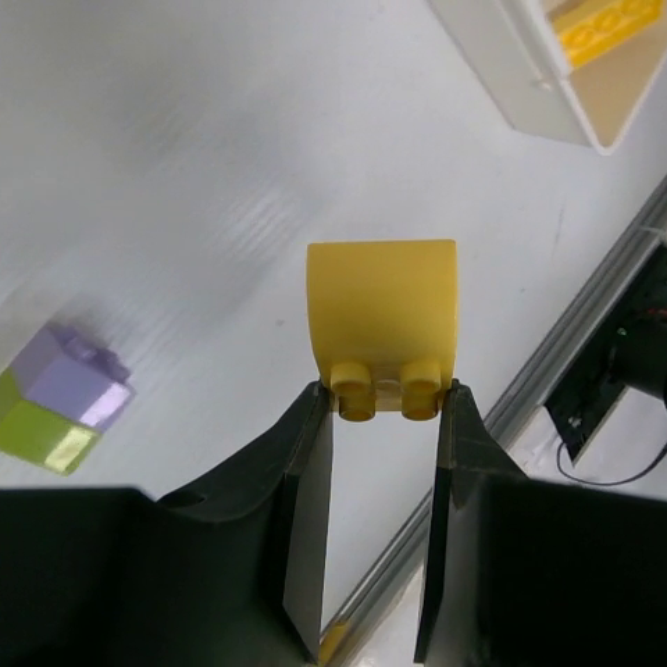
In photo terms, if a rope tied to the lime green lego at (18, 427) is pulled leftwards, does the lime green lego at (18, 427) move away from the centre or toward the centre?
A: away from the centre
B: toward the centre
Answer: A
To set a sponge in the same half of the image as the lime green lego at (18, 427), should the robot put it in the right or left half?
A: left
B: right
Answer: A
For someone being photographed and looking back at this camera, is the purple brick at (64, 374) on their right or left?
A: left
B: right
Answer: B
The purple brick at (64, 374) never gets reached by a sideways scan starting at the image centre if the scan goes which way, left or right?
A: left
B: right
Answer: B
